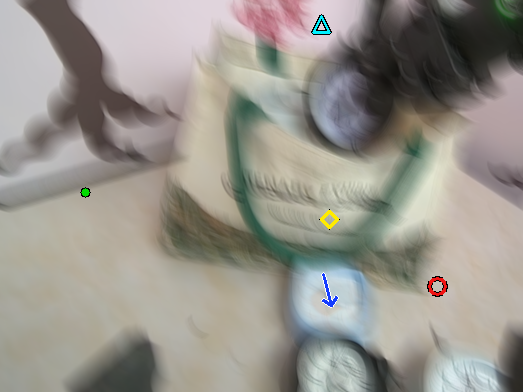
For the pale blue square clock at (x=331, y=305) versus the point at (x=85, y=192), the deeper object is the point at (x=85, y=192).
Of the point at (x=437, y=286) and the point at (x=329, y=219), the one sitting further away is the point at (x=437, y=286).
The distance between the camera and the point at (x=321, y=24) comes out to 29.3 in.
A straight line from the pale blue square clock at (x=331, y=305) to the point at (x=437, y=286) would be 6.8 in long.
